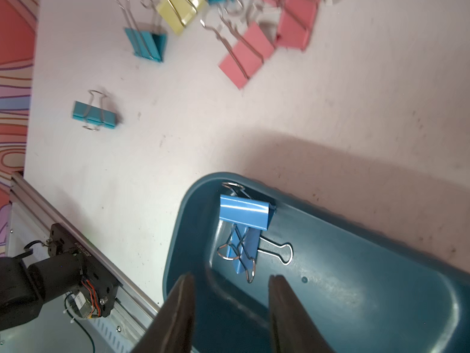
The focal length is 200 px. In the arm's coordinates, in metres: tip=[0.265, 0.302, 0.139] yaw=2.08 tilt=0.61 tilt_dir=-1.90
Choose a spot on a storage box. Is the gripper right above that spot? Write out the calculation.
Storage box: at (362, 292)
Where the gripper would land: (288, 223)
Offset right in the image: about 0.066 m
Offset up in the image: about -0.050 m
Image right, in the arm's axes = (cos(yaw), sin(yaw)) = (cos(2.08), sin(2.08)) = (-0.487, 0.873)
Image up, in the arm's axes = (-sin(yaw), cos(yaw)) = (-0.873, -0.487)
Move = offset right * image right + offset up * image up = 0.066 * (-0.487, 0.873) + (-0.050) * (-0.873, -0.487) = (0.012, 0.082) m
Target = tip + move = (0.265, 0.302) + (0.012, 0.082) = (0.277, 0.384) m
Length of the move = sqrt(0.012^2 + 0.082^2) = 0.083 m
Lined up (within 0.02 m)? 0.083 >= 0.02, so no
